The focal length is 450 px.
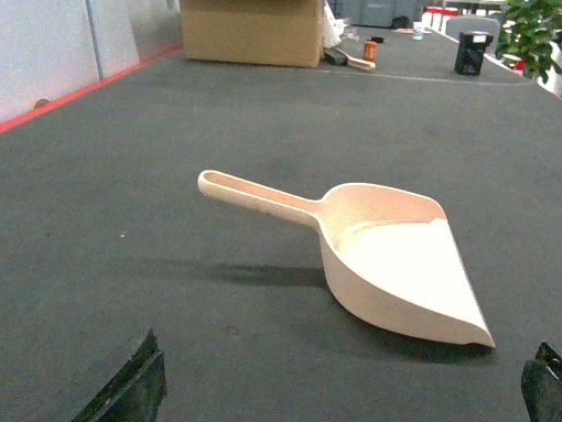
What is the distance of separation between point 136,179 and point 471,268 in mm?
491

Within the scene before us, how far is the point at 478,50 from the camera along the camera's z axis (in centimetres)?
148.6

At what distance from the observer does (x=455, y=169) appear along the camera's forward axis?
0.742 meters

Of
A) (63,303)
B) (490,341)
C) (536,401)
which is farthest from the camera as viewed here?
(63,303)

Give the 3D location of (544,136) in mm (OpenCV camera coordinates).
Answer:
(561, -161, 910)

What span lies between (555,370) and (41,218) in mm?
600

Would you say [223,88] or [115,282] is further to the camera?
[223,88]

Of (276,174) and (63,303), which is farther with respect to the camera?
(276,174)

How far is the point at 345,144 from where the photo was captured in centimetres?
85.2

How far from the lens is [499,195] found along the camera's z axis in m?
0.645

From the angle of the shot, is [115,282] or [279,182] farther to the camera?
[279,182]

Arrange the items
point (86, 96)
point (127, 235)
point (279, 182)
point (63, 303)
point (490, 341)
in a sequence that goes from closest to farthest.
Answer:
point (490, 341) → point (63, 303) → point (127, 235) → point (279, 182) → point (86, 96)

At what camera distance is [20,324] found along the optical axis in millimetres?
397

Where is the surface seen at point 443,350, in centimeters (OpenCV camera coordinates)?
(13.8, 11.9, 36.0)

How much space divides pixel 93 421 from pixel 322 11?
162.8 centimetres

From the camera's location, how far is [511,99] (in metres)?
1.191

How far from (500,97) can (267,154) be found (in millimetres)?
798

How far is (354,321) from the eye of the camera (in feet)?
1.302

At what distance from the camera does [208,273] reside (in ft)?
1.528

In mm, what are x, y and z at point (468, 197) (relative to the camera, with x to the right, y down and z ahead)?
(277, -20, 636)

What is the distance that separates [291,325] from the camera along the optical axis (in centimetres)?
39.3

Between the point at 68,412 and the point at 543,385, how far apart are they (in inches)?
3.63

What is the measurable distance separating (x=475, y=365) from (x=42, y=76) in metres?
1.067
